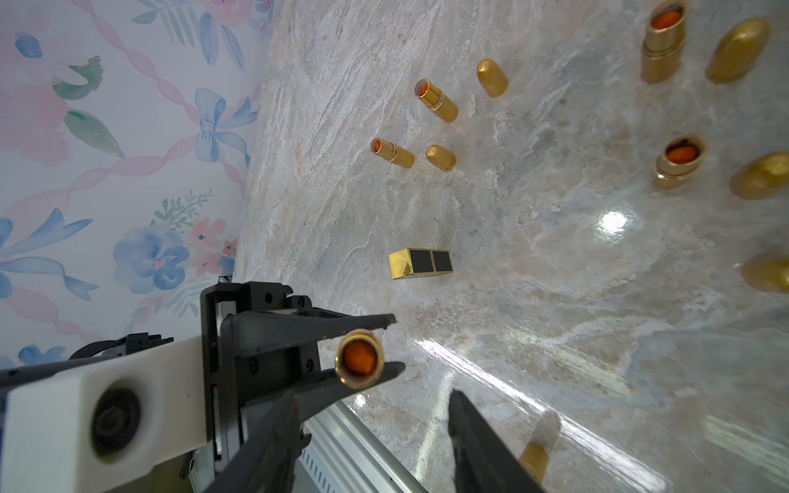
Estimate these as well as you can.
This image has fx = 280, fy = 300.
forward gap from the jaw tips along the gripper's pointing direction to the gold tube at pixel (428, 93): 0.229 m
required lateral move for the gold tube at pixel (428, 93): Right
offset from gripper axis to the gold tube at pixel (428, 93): 0.046 m right and 0.093 m up
